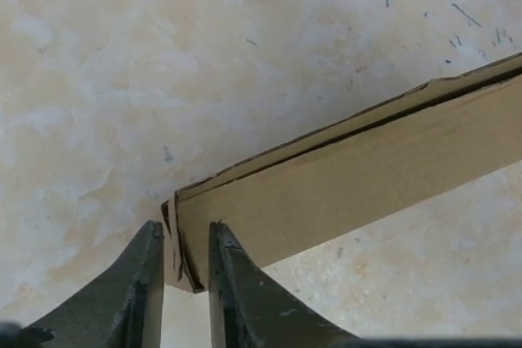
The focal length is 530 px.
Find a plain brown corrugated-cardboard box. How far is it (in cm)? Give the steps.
Pixel: (476, 120)
Opposite edges: (410, 91), (450, 188)
Size in pixels = sqrt((450 - 410)**2 + (188 - 91)**2) = 105 px
True size ~ 3.7 cm
Distance from the camera = focal length * true size / size in pixels = 530 * 3.7 / 105 = 18.7 cm
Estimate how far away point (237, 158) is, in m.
0.316
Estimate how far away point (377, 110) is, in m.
0.183
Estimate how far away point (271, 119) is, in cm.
32.3
